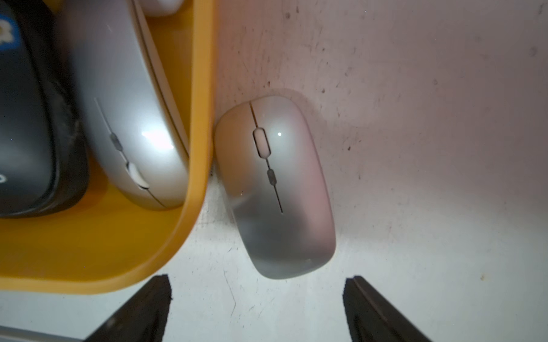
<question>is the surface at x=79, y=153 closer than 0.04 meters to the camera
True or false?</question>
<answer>false</answer>
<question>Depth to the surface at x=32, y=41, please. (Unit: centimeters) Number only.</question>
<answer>8.3</answer>
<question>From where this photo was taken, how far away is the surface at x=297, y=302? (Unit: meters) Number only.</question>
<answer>0.157</answer>
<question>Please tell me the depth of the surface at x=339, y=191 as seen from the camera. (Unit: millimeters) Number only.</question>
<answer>143</answer>
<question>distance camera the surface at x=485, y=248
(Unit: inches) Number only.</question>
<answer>6.3</answer>
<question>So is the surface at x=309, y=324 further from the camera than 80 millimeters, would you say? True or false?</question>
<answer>true</answer>
